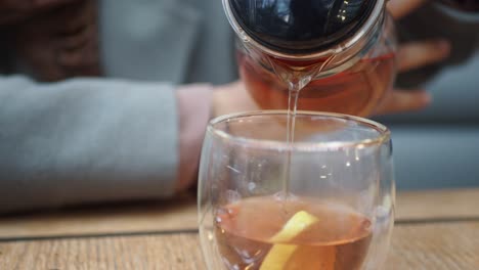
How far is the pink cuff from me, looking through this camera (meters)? Approximately 0.659 m.
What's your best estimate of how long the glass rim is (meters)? Approximately 0.084 m.
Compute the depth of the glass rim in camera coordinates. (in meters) Approximately 0.444 m.
